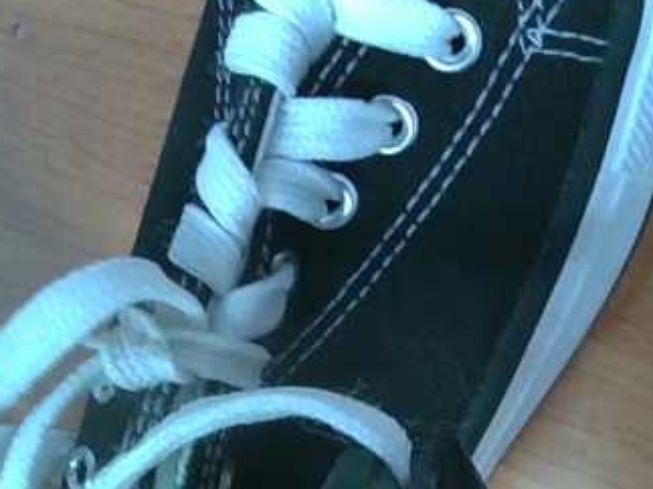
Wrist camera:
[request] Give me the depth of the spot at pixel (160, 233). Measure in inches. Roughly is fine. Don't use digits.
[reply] six inches
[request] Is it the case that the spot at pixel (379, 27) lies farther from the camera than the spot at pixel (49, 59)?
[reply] nope
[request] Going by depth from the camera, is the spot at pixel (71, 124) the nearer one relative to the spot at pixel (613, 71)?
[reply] nope
